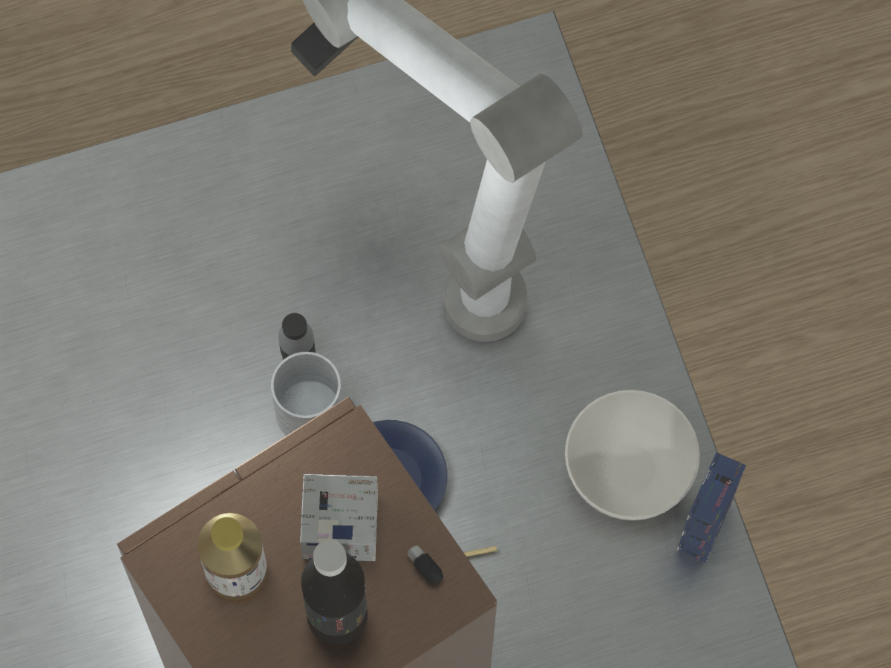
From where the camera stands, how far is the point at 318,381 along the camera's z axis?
3.493 metres

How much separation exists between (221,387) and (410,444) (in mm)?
247

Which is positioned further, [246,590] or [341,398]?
[341,398]

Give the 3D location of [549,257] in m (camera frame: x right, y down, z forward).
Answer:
(0.132, -0.096, 3.560)

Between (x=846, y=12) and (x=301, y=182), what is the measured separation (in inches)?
56.08

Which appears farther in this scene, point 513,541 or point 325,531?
point 513,541

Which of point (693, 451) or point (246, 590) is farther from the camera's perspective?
point (693, 451)

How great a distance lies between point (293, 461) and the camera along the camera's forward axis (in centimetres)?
284.0

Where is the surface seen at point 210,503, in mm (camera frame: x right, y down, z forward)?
(-236, 170, 2825)

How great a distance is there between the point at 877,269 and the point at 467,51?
67.36 inches

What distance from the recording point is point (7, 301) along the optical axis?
3536 mm

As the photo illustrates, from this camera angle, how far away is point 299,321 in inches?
133.22

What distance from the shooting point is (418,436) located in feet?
11.362

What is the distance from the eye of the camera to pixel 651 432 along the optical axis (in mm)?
3470

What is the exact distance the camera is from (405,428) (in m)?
3.466

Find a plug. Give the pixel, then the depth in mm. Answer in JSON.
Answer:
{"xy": [425, 565], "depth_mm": 2787}

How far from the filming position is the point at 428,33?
2.995 metres

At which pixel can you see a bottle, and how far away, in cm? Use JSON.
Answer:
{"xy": [232, 556], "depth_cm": 268.5}

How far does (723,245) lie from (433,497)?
124.7cm
